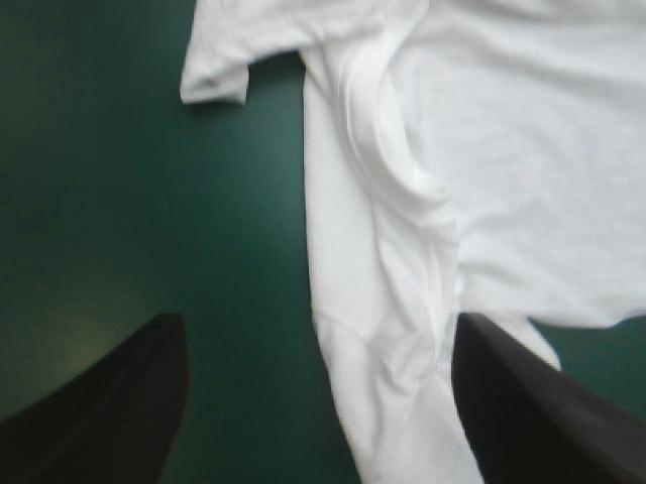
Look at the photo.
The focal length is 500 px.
Between the white T-shirt at (476, 126) and the image centre, which has the smaller pixel x-coordinate, the object or the centre? Answer in JSON.

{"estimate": "the centre"}

After spinning the image a half circle, would the white T-shirt at (476, 126) lie right or left of centre? Answer in JSON.

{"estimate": "left"}

